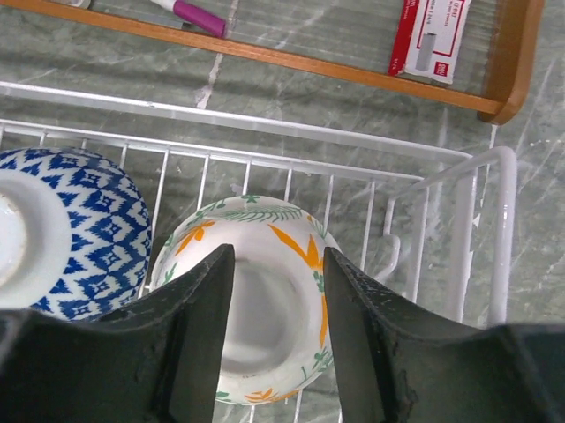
Identify whether the blue-and-white bowl @ (75, 224) is left or right of the gripper in the image. -> left
Along the approach vector, what's the offset from the TCP to the blue-and-white bowl @ (75, 224)? -> approx. 1.7 cm
Measure the sideways offset of the sun-patterned bowl @ (277, 350) from the jaws. -> left 0.3 cm
